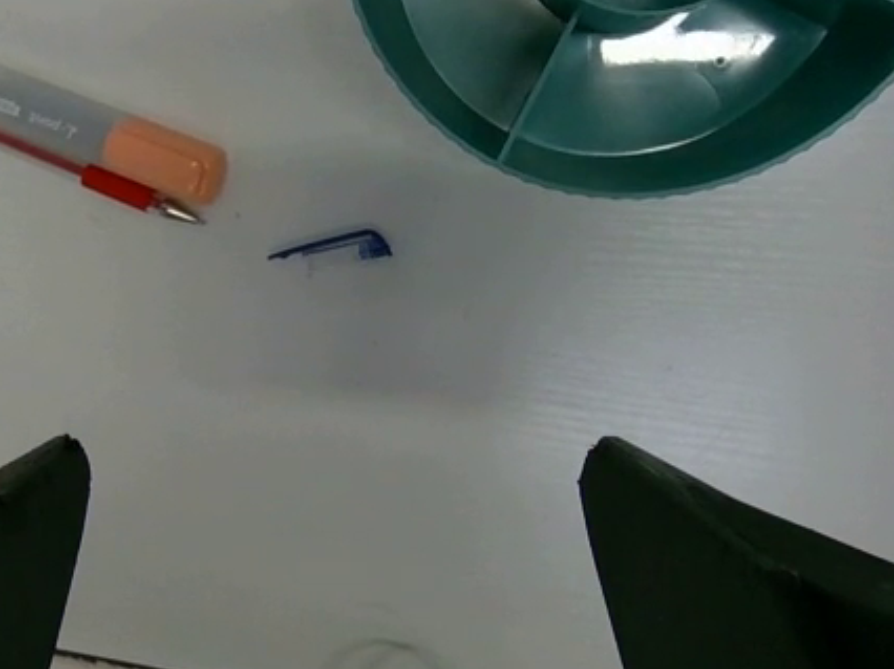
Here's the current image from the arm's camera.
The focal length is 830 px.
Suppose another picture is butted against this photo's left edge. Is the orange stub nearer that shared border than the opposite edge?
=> yes
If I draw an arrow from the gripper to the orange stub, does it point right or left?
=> left
